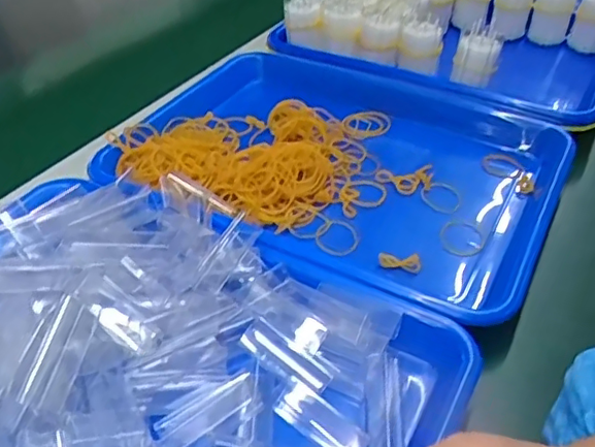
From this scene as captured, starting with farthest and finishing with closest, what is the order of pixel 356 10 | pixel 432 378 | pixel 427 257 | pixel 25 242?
pixel 356 10, pixel 427 257, pixel 25 242, pixel 432 378

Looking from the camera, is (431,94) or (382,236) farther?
(431,94)

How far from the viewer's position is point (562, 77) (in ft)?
2.113

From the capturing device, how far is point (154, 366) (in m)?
0.324

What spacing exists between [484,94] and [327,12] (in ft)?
0.551

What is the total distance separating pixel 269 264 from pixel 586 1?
486mm

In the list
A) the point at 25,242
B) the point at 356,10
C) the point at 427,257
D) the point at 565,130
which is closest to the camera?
the point at 25,242

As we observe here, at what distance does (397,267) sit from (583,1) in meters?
0.423

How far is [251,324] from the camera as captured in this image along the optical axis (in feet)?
1.114

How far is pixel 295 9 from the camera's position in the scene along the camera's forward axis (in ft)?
1.919

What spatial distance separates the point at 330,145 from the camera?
504mm

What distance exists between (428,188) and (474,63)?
0.144m

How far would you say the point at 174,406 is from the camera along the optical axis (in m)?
0.314

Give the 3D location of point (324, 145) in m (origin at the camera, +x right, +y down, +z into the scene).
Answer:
(0.023, -0.066, 0.505)

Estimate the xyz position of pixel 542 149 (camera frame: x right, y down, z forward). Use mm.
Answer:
(206, -62, 501)

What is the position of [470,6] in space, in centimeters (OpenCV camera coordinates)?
(19.1, -23.8, 66.5)

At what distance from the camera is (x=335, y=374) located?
1.105 ft

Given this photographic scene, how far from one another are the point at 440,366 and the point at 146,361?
16.1 cm

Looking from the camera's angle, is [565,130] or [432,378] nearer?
[432,378]

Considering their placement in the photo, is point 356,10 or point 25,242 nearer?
point 25,242

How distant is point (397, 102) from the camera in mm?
544

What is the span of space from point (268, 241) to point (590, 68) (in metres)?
0.462

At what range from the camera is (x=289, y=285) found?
35.0cm
